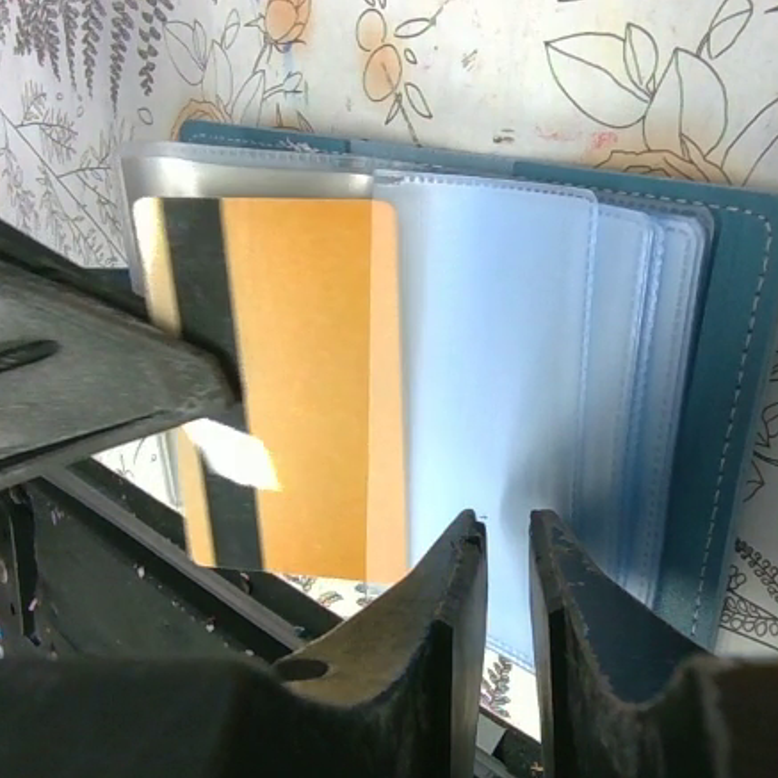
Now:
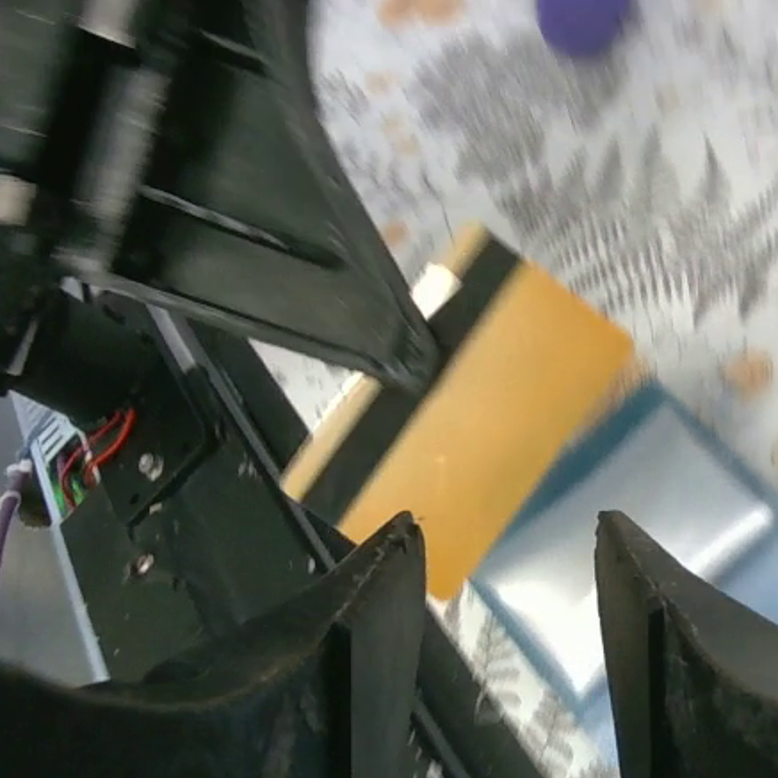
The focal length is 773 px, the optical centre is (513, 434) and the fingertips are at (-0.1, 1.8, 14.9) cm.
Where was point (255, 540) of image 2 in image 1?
[101, 571]
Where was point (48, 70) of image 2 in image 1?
out of view
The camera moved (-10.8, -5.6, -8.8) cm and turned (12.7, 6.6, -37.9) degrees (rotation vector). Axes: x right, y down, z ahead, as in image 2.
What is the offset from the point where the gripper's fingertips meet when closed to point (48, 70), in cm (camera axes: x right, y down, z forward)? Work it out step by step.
Same point in image 1: out of view, so can't triangulate
Estimated depth ≈ 15.7 cm
Right of the camera ≈ -9.6 cm
Down from the camera ≈ -7.5 cm
Offset = (right, down, depth) − fingertips = (-9.6, -7.5, 15.7) − (-0.1, 1.8, 14.9) = (-9.5, -9.3, 0.8) cm
Between the fingers? no
